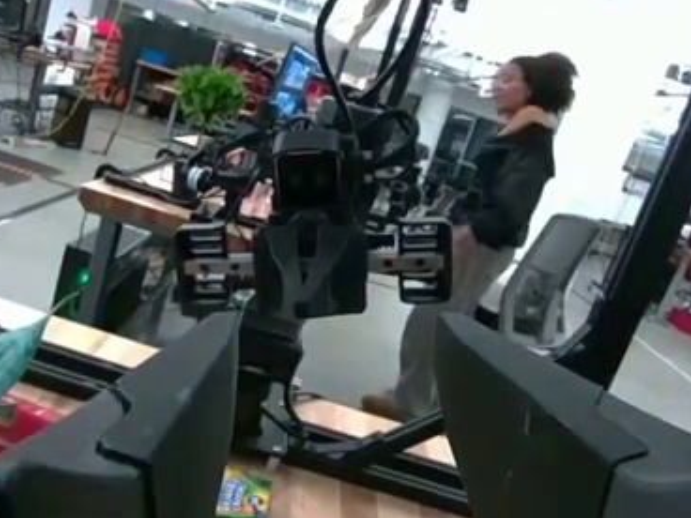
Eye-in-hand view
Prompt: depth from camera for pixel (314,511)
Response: Approximately 0.65 m

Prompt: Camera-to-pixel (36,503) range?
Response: Approximately 0.04 m

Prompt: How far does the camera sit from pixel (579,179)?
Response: Approximately 4.91 m

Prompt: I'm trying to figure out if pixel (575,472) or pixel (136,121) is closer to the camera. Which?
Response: Pixel (575,472)

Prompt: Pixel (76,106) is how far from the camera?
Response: Approximately 5.11 m

